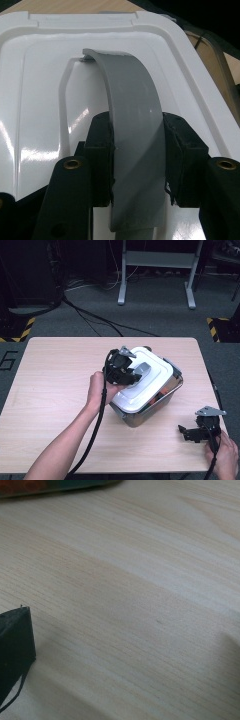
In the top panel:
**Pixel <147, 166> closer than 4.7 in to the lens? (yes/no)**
yes

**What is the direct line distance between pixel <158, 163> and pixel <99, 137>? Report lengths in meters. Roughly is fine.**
I'd say 0.03 m.

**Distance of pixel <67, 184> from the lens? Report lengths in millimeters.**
It's about 61 mm away.

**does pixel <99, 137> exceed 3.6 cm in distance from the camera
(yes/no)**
yes

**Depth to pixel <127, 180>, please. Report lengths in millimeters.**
About 90 mm.

